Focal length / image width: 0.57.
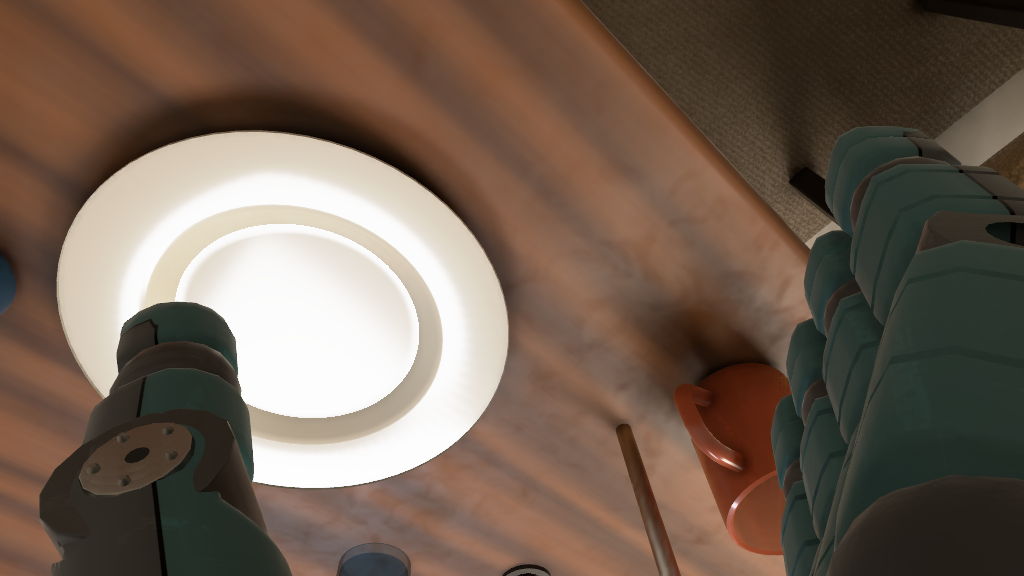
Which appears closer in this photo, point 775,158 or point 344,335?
point 344,335

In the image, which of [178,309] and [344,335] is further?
[344,335]

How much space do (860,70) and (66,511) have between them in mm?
1272

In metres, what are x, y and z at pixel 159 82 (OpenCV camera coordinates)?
(-0.176, -0.103, 0.297)

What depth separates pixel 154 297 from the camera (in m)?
0.35

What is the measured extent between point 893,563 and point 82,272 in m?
0.39

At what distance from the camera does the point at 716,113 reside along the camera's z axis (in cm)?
109.3

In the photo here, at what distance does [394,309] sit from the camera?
14.57 inches

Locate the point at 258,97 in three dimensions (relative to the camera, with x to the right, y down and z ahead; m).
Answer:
(-0.129, -0.097, 0.304)

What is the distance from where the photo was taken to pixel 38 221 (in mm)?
330

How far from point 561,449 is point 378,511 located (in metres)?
0.15

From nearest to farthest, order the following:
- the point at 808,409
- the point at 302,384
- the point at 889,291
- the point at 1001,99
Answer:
the point at 889,291, the point at 808,409, the point at 302,384, the point at 1001,99

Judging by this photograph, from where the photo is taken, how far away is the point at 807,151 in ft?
3.75

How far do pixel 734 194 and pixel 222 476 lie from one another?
31.8cm

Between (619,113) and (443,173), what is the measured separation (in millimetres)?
101

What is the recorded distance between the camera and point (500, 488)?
1.538 ft

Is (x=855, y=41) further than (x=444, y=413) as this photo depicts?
Yes

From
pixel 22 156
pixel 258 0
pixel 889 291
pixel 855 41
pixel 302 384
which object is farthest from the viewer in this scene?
pixel 855 41

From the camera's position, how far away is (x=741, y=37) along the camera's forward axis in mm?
1027

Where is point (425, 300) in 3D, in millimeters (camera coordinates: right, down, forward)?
(-52, 8, 360)

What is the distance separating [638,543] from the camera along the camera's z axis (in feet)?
1.70

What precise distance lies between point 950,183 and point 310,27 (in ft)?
0.91

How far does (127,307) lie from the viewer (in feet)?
1.13
